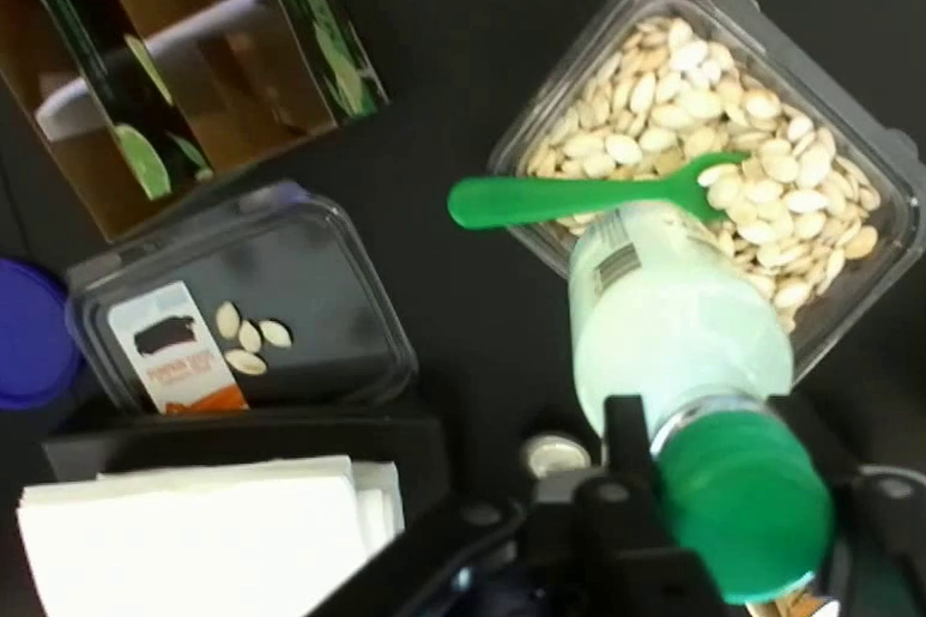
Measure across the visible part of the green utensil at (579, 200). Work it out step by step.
Actual size ≈ 12.5 cm
Edges: (450, 214), (705, 187)
Apparent size = √((705 - 450)² + (214 - 187)²) = 256 px
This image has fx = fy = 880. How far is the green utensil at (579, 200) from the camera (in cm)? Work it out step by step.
Depth = focal length · actual size / apparent size = 880 · 12.5 / 256 = 43.0 cm
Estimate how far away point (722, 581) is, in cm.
13.9
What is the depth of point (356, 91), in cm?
39.7
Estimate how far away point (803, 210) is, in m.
0.422
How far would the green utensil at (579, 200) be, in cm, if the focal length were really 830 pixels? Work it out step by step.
Depth = focal length · actual size / apparent size = 830 · 12.5 / 256 = 40.5 cm
